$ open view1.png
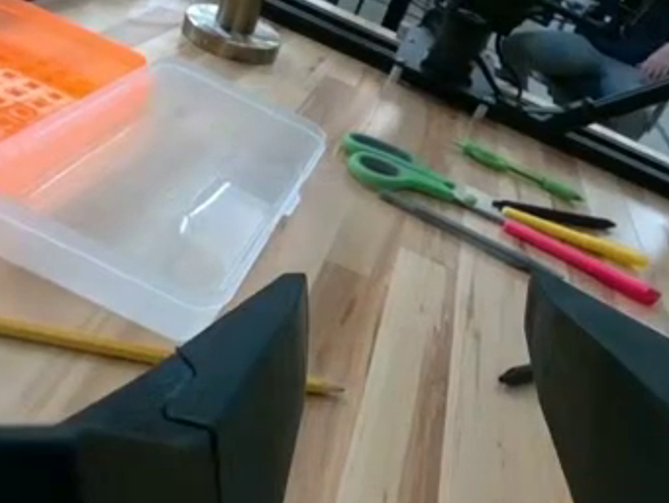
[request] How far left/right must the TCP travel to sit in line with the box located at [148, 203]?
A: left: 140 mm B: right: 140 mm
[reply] A
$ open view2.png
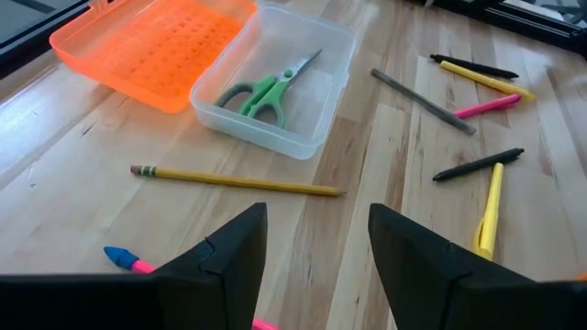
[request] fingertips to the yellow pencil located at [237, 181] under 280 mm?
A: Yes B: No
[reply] A
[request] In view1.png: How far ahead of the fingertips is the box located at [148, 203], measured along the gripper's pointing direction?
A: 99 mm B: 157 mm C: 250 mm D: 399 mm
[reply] C
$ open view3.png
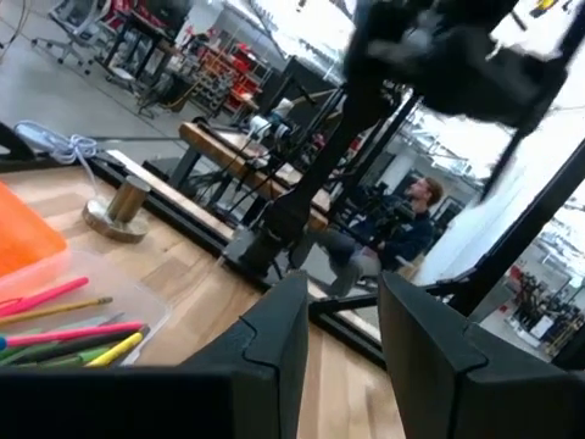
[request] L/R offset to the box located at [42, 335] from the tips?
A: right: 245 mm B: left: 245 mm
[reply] B
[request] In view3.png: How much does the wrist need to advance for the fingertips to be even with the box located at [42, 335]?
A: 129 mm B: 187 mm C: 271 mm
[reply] B
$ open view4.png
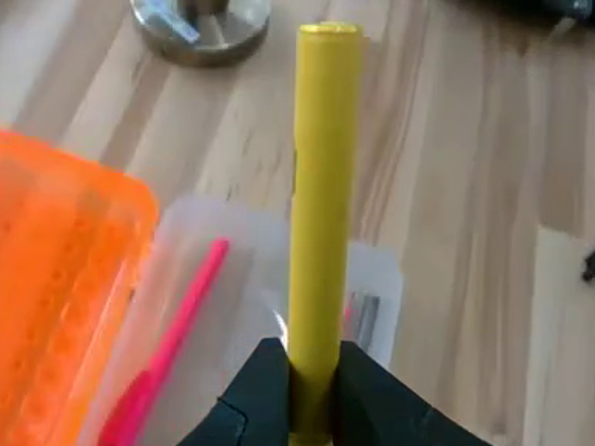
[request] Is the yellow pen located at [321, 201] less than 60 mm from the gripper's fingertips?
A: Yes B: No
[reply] A
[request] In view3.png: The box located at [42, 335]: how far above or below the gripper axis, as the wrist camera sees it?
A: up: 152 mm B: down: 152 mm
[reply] B
